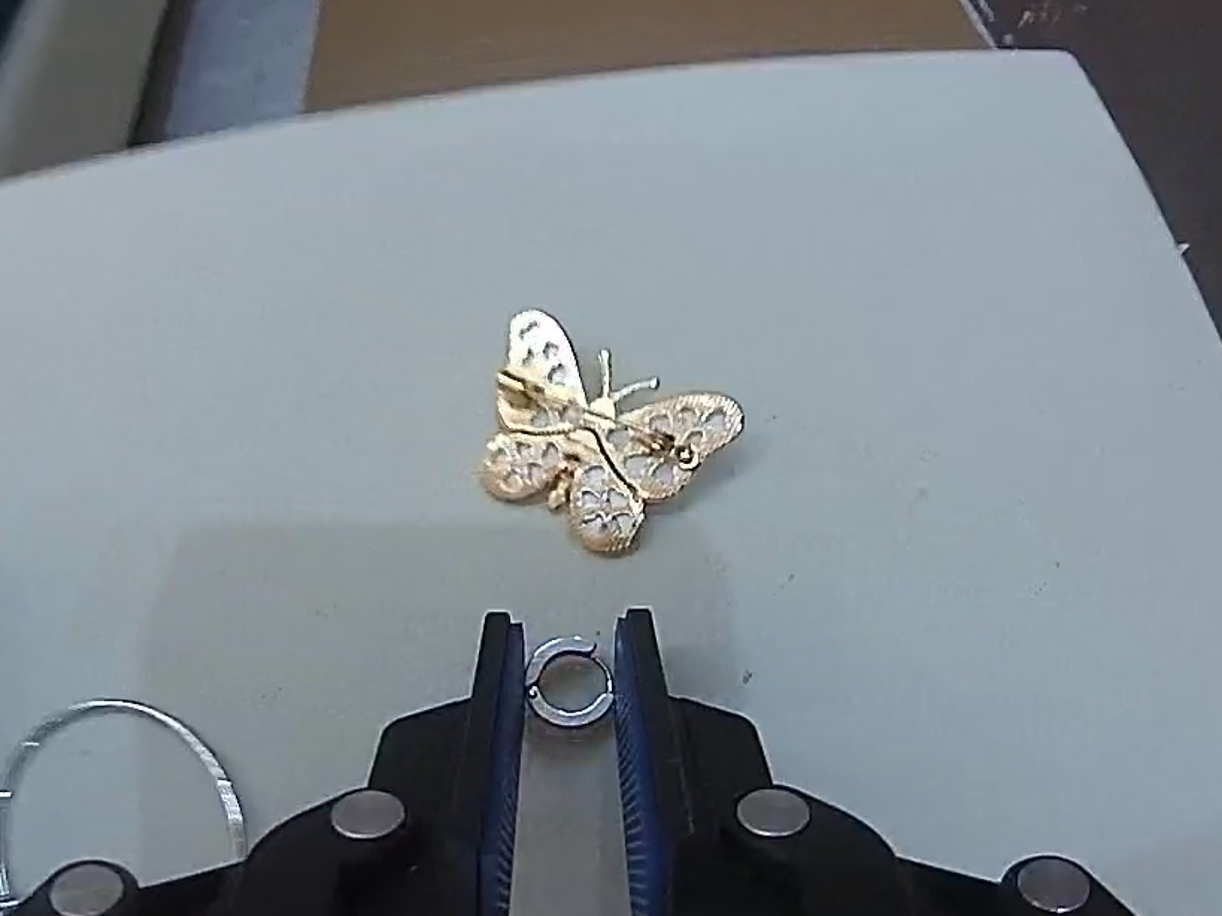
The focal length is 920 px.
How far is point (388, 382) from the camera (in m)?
0.16
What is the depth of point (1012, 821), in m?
0.12
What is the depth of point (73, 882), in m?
0.07
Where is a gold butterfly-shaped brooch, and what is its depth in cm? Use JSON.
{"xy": [561, 445], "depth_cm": 14.5}
